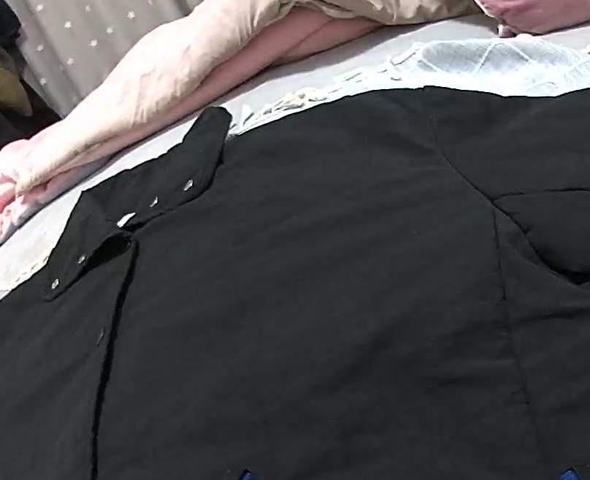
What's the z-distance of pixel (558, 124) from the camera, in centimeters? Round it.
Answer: Close to 23 centimeters.
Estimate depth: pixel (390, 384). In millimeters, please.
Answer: I'd say 177 millimeters.
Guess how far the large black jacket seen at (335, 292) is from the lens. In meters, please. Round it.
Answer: Close to 0.22 meters.
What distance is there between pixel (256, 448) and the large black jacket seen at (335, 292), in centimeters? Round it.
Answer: I'd say 8 centimeters.
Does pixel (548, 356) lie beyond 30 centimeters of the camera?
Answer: No.
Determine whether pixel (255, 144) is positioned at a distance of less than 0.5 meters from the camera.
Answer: Yes.
